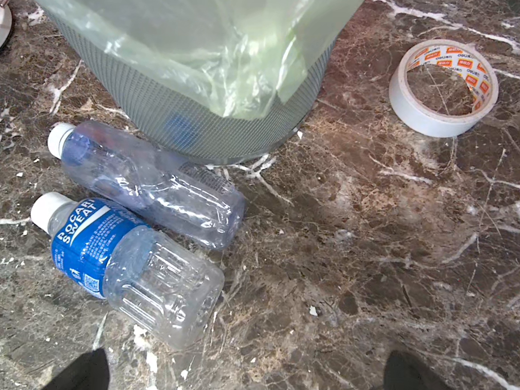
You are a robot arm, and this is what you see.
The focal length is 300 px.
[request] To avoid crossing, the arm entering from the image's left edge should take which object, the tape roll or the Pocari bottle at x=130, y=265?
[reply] the Pocari bottle
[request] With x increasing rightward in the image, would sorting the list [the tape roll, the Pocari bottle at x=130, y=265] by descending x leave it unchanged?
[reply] yes
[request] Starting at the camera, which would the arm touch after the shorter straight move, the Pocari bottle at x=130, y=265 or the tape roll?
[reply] the Pocari bottle
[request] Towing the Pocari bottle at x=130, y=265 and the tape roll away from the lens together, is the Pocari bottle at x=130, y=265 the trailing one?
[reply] yes
